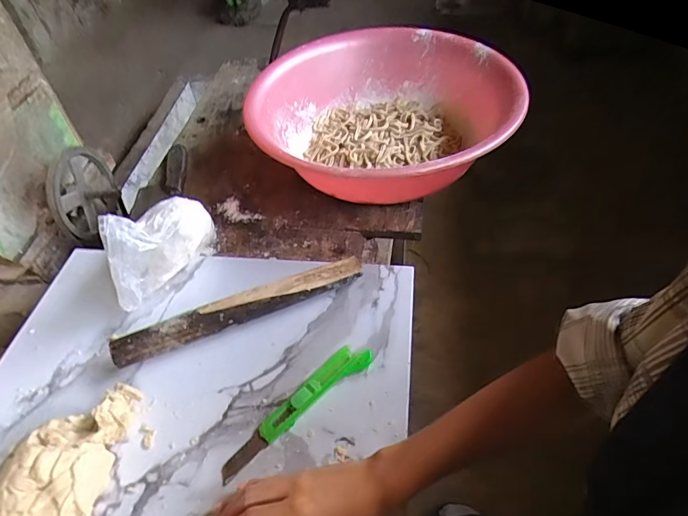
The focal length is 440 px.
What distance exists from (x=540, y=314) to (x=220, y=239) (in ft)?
5.087

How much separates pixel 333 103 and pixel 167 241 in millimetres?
429

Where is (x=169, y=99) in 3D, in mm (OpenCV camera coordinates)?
(-908, -828, 2285)

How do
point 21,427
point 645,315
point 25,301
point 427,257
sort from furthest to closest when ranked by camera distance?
point 427,257 → point 25,301 → point 21,427 → point 645,315

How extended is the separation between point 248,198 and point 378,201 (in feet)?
0.742

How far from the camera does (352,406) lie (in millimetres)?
461

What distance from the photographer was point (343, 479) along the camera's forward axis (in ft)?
1.240

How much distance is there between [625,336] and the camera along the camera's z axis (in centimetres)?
31.2

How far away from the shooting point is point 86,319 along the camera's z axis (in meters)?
0.573

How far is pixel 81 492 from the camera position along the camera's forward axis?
40.0 centimetres

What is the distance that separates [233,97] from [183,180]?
271mm

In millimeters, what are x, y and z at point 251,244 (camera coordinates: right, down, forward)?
(-135, -20, 638)

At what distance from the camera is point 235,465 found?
0.437 meters

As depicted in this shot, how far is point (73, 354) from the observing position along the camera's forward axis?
53.4 centimetres

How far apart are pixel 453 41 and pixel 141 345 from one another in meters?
0.679

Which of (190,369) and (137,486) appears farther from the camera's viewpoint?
(190,369)

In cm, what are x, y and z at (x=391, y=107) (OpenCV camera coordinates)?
(8.7, -27.5, 80.1)

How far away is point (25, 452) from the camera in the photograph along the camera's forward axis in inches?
15.85

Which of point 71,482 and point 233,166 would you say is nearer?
point 71,482

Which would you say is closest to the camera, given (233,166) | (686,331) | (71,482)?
(686,331)

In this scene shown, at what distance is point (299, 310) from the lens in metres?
0.539

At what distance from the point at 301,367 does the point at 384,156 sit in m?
0.362

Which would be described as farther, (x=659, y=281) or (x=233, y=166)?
(x=659, y=281)
